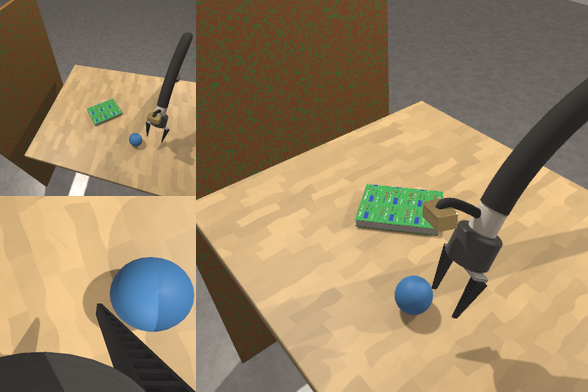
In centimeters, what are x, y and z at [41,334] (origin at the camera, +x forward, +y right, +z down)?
(24.2, -6.6, 4.7)

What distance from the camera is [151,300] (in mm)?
181

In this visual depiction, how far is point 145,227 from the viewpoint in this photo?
252 mm

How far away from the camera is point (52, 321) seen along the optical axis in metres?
0.243

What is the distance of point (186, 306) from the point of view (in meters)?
0.191

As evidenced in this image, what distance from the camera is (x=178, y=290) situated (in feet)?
0.605

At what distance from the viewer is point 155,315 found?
18.5cm

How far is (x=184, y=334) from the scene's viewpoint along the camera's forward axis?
0.247 meters

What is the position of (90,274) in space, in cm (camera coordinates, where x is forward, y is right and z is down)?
(24.7, -1.1, -2.2)

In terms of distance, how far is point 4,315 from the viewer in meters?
0.241

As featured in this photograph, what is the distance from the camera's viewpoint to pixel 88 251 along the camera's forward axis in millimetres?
248
